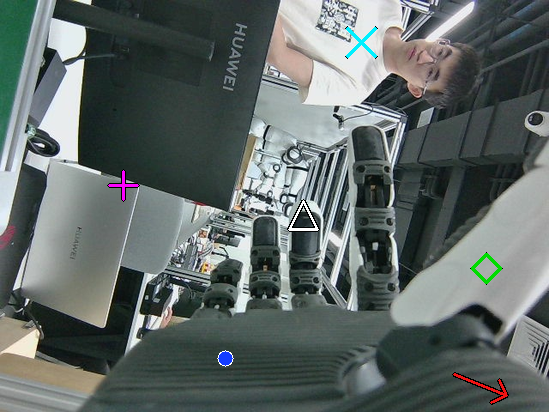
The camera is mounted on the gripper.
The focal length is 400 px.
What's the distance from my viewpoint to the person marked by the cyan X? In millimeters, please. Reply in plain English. The range from the camera to the person marked by the cyan X is 1273 mm.
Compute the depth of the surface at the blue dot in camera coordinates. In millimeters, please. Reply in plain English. Measured from the camera, the surface at the blue dot is 93 mm away.
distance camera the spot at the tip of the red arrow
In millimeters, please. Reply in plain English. In camera coordinates, the spot at the tip of the red arrow has a depth of 68 mm.
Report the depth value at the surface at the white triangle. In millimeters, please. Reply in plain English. The camera's distance to the surface at the white triangle comes out to 219 mm.
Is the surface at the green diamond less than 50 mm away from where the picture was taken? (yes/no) no
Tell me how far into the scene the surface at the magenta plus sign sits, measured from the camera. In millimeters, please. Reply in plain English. The distance between the lens and the surface at the magenta plus sign is 818 mm.
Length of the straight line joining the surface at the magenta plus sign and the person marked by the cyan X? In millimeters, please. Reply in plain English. A string stretched from the surface at the magenta plus sign to the person marked by the cyan X would measure 887 mm.
